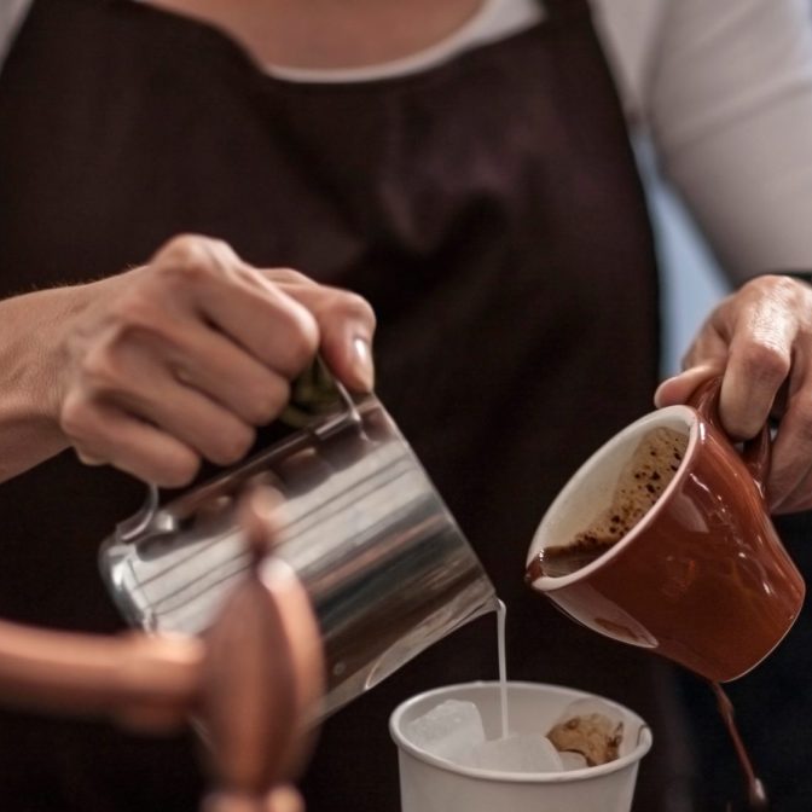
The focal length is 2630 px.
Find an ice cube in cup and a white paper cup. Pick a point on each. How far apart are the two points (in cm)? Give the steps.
Ice cube in cup: at (516, 755), depth ≈ 83.6 cm
White paper cup: at (514, 807), depth ≈ 79.4 cm
Gap in the image plane ≈ 1.4 cm
Depth gap = 83.6 - 79.4 = 4.2 cm
Total distance = √(gap in the image plane² + depth gap²) = √(1.4² + 4.2²) = 4.4 cm
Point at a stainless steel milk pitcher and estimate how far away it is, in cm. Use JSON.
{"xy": [326, 541], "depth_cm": 81.6}
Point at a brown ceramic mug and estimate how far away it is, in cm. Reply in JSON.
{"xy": [672, 547], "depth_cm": 85.2}
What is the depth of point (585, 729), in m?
0.866
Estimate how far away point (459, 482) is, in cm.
114.2
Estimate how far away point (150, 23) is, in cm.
111.6
